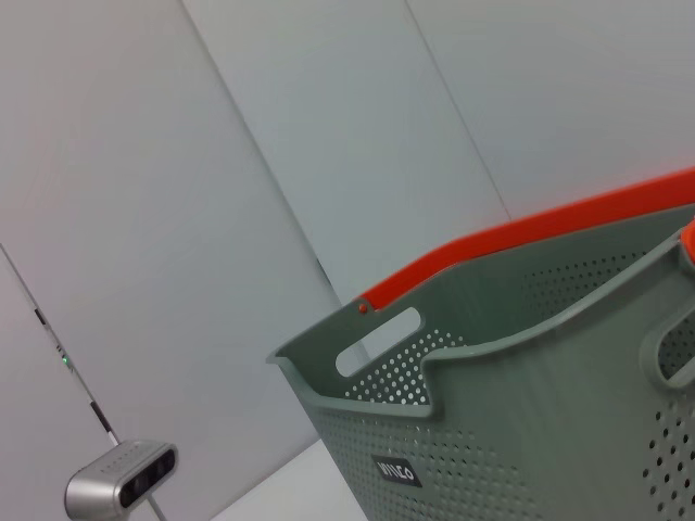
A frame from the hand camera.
the spot at pixel (622, 207) camera distance	21 inches
the spot at pixel (226, 262) distance from lens	37 inches
the spot at pixel (381, 396) or the spot at pixel (305, 249) farther away	the spot at pixel (305, 249)
the spot at pixel (640, 399) camera depth	13 inches
direct distance the spot at pixel (42, 352)–the spot at pixel (305, 249)	15 inches
Euclidean distance the spot at pixel (622, 207) to the spot at pixel (640, 399)	9 inches
depth at the spot at pixel (42, 352)	33 inches
